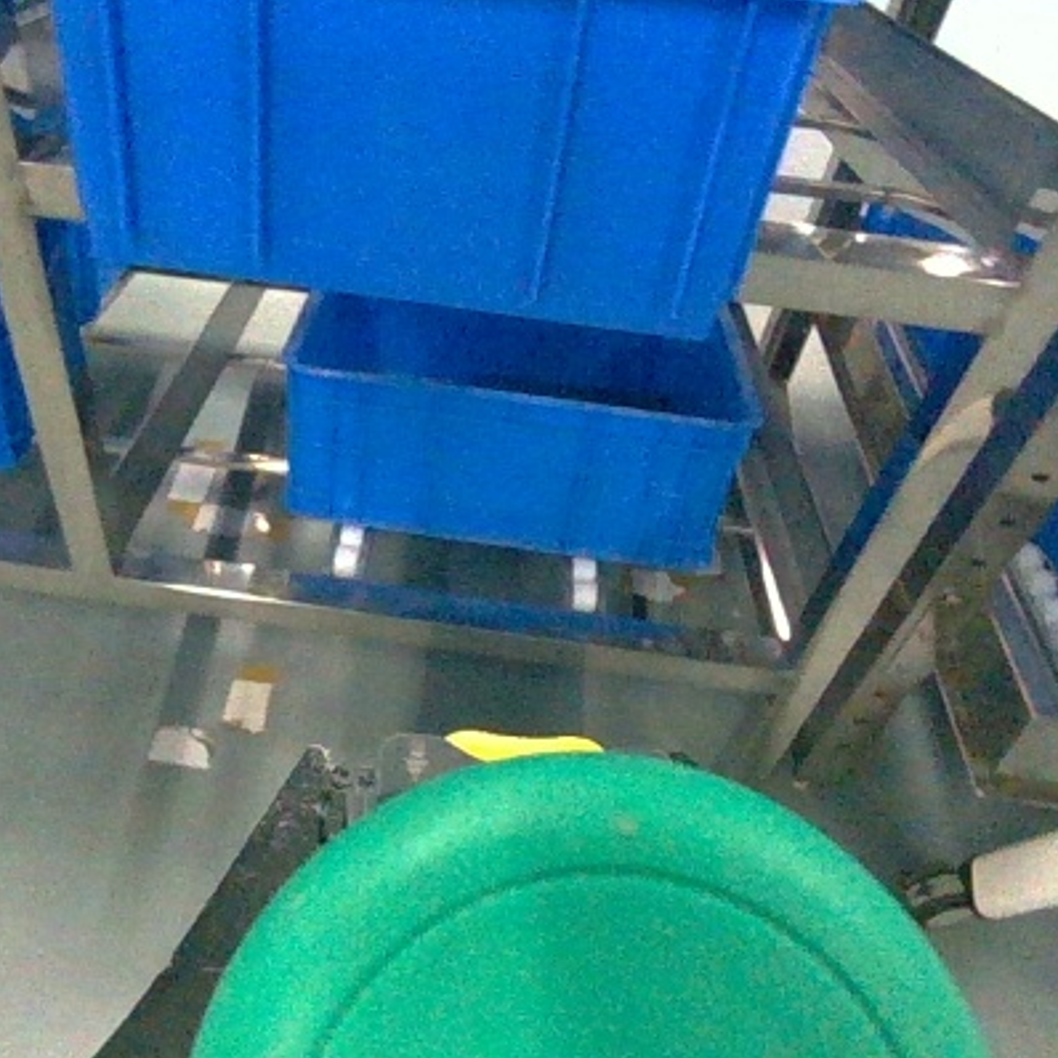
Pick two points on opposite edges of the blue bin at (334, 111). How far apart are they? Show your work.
Actual size ~ 32.0 cm
Endpoints: (70, 111), (793, 111)
Size in pixels = 793 - 70 = 723 px
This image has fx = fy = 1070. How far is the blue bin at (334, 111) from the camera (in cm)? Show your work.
Depth = focal length * actual size / size in pixels = 1070 * 32.0 / 723 = 47.4 cm
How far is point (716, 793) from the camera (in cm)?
6.7
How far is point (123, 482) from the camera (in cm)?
101.0
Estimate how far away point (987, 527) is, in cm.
83.8
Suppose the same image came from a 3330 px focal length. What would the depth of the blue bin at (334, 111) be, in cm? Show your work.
Depth = focal length * actual size / size in pixels = 3330 * 32.0 / 723 = 147.4 cm
